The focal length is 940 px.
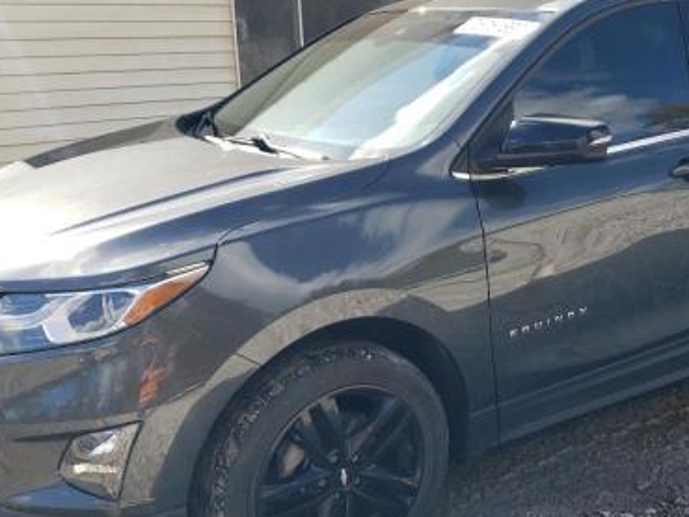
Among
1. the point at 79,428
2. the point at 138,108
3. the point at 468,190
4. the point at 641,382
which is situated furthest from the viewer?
the point at 138,108

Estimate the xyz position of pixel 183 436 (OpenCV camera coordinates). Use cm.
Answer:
(-44, 49, 261)

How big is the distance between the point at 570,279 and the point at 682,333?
2.36 ft

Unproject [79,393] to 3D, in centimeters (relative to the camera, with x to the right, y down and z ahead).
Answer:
(-69, 36, 252)

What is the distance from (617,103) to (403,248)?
1149 mm

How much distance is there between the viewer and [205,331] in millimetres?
2584

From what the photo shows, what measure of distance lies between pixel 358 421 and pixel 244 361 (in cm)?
47

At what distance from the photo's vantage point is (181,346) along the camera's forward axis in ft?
8.39

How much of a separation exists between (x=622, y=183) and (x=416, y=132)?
0.81 metres

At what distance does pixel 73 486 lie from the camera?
2587 millimetres

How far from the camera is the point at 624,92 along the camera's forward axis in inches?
136

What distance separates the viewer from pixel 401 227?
9.42 feet

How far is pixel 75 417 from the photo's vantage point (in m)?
2.53

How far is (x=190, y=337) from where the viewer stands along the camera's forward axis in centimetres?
257

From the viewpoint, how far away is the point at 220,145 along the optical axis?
11.4 ft

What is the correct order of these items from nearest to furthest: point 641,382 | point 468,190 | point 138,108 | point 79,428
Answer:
1. point 79,428
2. point 468,190
3. point 641,382
4. point 138,108

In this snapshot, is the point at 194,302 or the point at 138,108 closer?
the point at 194,302

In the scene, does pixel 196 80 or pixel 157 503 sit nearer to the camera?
pixel 157 503

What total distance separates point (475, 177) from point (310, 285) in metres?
0.70

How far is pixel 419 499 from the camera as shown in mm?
3044

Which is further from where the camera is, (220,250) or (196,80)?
(196,80)

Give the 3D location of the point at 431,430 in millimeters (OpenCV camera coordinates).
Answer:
(281, 560, 3016)

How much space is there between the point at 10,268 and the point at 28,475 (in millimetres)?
562
